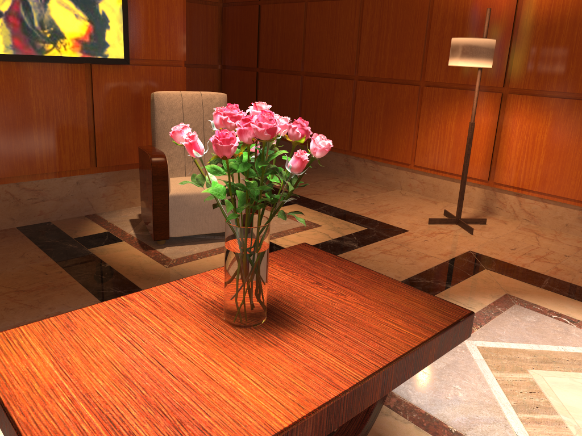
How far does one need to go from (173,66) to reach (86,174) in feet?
3.57

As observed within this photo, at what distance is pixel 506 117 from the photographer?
13.8 feet

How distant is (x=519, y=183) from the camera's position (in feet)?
13.8

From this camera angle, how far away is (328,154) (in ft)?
19.0

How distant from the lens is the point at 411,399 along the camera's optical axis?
1.93 meters

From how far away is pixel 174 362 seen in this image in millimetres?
1183

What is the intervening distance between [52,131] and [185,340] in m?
2.75

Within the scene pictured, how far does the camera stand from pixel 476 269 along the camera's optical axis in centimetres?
320

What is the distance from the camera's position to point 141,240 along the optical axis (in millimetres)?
3398

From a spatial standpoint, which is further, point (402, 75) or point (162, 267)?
point (402, 75)

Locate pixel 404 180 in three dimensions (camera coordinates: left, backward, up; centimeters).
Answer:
(-114, -508, 17)

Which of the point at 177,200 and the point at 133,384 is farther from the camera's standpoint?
the point at 177,200

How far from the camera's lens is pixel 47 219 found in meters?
3.65

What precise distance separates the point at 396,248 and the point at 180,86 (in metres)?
2.15

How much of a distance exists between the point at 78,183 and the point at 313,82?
2.95 metres

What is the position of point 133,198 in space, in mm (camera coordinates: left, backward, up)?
(1275, -4087, -9)

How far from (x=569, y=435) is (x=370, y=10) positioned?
13.9 ft

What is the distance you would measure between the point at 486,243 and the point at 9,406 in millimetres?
3350

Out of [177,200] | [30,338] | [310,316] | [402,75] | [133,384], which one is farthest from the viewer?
[402,75]

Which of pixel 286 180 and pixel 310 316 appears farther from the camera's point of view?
pixel 310 316

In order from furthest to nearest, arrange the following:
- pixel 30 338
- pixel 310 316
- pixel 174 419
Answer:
pixel 310 316, pixel 30 338, pixel 174 419

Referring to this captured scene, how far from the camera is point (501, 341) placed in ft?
7.79

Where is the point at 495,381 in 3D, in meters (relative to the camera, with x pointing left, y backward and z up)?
(-0.84, -2.07, -0.76)
